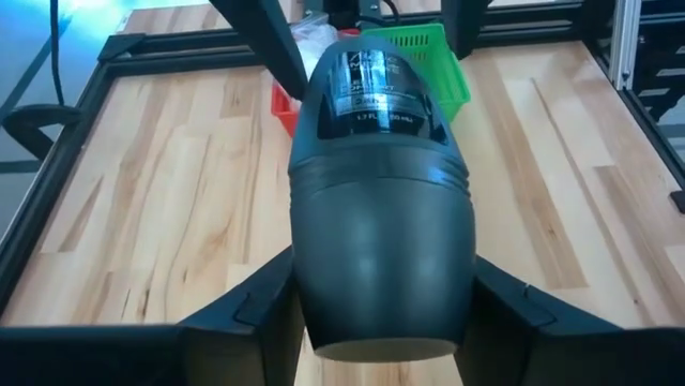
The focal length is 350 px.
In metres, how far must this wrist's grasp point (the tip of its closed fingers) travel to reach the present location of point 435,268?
0.040

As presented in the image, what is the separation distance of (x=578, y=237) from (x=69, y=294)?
530 millimetres

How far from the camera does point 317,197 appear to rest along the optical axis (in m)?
0.073

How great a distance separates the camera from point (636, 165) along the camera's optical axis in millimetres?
395

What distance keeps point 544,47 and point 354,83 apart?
0.563m

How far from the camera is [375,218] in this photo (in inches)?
2.71

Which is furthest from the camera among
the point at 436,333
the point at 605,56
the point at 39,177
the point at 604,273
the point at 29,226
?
the point at 605,56

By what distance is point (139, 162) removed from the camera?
44.4 cm

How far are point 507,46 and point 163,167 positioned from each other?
0.522 meters

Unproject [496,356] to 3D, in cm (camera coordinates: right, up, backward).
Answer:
(3.1, -3.3, -7.0)

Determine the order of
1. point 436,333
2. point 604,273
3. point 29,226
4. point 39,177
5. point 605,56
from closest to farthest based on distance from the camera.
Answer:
point 436,333, point 604,273, point 29,226, point 39,177, point 605,56

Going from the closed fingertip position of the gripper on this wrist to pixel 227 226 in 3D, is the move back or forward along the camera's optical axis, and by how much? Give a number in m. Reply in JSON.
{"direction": "forward", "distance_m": 0.277}

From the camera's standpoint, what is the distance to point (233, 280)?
13.89 inches

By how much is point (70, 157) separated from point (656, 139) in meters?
0.736

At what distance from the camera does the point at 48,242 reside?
389 mm

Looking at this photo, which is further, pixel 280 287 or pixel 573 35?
pixel 573 35

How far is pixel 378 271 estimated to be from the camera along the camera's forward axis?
0.068 meters

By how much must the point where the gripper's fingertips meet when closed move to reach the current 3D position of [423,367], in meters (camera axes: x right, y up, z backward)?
(0.058, -0.130, -0.191)

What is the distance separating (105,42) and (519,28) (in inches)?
26.67

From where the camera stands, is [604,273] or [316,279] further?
[604,273]

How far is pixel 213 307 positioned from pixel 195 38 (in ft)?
1.966

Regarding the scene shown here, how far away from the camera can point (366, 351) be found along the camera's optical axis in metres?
0.075

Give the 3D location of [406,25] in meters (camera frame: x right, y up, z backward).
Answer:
(0.093, 0.258, -0.521)

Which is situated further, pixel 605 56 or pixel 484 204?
pixel 605 56

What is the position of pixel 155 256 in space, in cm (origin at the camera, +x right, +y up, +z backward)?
(-20.4, -6.5, -37.2)

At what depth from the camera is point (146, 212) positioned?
1.320ft

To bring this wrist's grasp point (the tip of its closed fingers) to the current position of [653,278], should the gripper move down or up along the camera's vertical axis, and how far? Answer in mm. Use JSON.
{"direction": "down", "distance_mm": 59}
